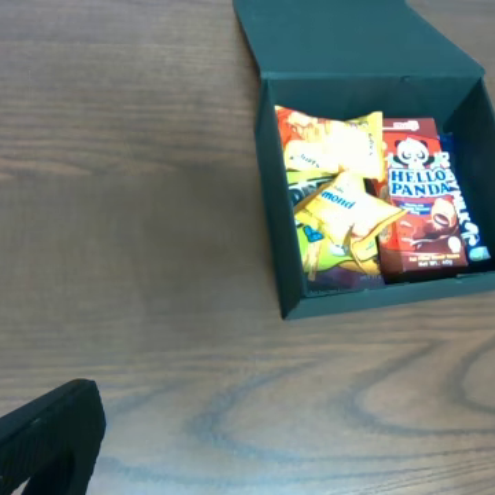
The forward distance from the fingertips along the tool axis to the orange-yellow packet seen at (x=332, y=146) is 29.0 cm.
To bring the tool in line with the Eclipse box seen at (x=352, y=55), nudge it right.
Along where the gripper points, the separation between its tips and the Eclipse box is 35.6 cm.
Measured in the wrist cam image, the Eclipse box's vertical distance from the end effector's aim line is 5.2 cm up.
